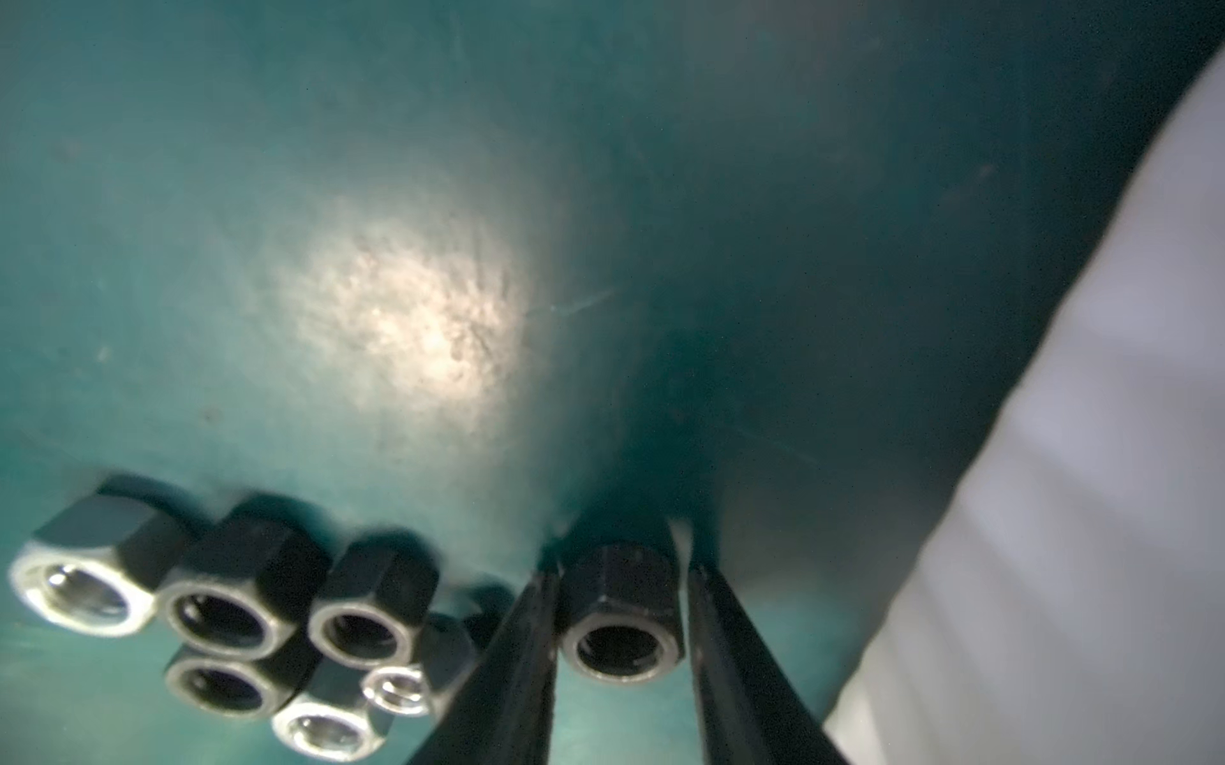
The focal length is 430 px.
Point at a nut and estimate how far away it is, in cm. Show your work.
Pixel: (236, 593)
Endpoints: (196, 545), (294, 632)
Size in the image = √((294 - 196)² + (632 - 545)²) = 131 px
True size ≈ 2.4 cm
Depth = focal length · true size / size in the image = 430 · 2.4 / 131 = 7.9 cm
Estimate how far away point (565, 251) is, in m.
0.06
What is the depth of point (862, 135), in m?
0.06
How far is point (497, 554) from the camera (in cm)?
9.0
